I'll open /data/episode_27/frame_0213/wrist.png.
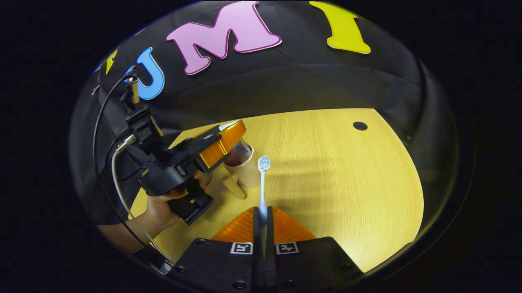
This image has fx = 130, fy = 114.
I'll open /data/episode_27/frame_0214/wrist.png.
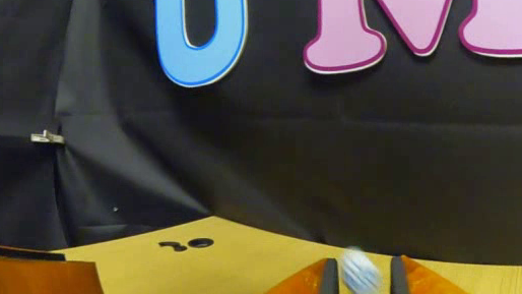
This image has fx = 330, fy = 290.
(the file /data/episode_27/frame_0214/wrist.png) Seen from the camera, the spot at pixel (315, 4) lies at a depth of 0.416 m.
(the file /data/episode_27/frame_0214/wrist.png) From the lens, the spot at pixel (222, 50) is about 0.553 m away.
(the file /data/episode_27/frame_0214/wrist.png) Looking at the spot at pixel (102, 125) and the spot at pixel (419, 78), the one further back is the spot at pixel (102, 125).
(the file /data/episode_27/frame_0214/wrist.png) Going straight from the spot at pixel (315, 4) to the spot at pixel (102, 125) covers 0.708 m.
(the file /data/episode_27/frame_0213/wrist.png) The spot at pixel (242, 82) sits 0.426 m from the camera.
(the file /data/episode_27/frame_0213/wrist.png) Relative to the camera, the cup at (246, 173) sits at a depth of 0.277 m.
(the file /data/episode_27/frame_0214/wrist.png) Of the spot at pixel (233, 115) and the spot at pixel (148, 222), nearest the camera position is the spot at pixel (233, 115).
